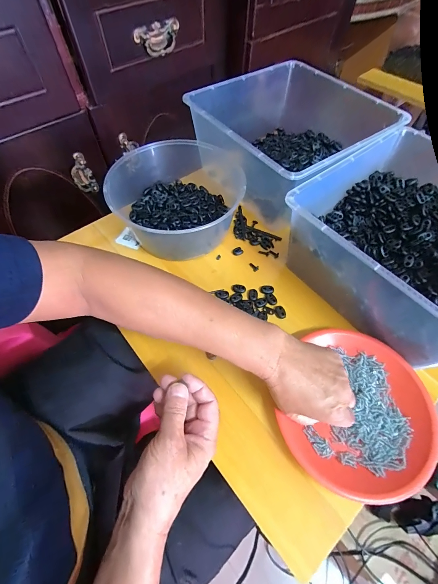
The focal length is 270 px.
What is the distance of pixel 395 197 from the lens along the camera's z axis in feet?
1.516

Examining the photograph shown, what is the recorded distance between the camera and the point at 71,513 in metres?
0.302

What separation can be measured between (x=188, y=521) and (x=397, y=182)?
0.613 metres

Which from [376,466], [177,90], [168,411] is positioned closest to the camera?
[168,411]

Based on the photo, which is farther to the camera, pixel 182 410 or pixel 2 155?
pixel 2 155

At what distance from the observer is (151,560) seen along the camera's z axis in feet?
0.730

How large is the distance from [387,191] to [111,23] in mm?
516

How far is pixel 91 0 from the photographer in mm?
403

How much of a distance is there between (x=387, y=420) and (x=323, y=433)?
8.2 centimetres

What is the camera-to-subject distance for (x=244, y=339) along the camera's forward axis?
0.943 feet

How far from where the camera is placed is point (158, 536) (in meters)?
0.230

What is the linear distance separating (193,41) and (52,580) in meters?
0.793

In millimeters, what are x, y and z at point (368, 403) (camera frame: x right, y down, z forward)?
(194, 144, 351)

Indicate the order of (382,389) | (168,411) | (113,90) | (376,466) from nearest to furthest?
(168,411) → (376,466) → (382,389) → (113,90)

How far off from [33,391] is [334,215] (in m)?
0.535

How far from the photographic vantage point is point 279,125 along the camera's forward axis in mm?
697

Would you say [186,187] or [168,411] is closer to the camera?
[168,411]

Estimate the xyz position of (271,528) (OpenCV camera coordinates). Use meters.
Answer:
(0.058, 0.262, 0.300)

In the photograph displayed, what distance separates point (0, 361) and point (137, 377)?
19.9 centimetres

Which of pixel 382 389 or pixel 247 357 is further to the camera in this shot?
pixel 382 389

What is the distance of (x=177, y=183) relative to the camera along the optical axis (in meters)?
0.554

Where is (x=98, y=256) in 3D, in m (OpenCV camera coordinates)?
(-0.125, -0.037, 0.281)

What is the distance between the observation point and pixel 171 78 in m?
0.544
